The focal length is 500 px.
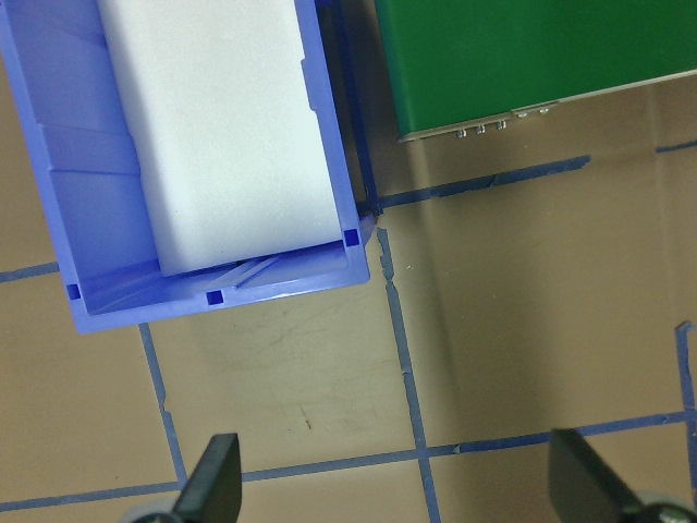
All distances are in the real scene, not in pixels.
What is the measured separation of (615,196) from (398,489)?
13.12 inches

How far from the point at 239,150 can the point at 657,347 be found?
0.396 m

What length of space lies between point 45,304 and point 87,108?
0.732 ft

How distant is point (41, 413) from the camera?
516 mm

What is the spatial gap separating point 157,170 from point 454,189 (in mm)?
253

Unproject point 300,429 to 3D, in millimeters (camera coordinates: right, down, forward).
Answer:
(-51, 162, 488)

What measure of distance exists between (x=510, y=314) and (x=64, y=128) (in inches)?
14.92

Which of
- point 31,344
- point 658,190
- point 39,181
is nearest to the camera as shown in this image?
point 39,181

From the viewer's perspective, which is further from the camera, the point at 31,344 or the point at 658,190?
the point at 31,344

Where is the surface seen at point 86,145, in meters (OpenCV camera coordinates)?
(-0.192, -0.084, 0.364)

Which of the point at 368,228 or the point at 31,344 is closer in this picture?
the point at 368,228

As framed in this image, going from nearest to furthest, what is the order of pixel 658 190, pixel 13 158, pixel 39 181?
pixel 39 181 < pixel 658 190 < pixel 13 158

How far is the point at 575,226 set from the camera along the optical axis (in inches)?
16.92

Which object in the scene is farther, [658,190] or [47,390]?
[47,390]

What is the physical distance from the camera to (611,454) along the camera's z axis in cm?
45.8

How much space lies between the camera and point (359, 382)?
0.474m

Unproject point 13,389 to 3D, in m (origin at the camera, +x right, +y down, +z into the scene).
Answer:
(-0.348, 0.131, 0.514)

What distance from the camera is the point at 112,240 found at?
1.240 ft

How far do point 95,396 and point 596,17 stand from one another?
54.4 cm

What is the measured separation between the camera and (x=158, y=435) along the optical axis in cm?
50.6

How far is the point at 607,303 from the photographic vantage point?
43.7 centimetres

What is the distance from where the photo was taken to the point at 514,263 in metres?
0.440

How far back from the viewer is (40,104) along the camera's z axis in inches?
12.94
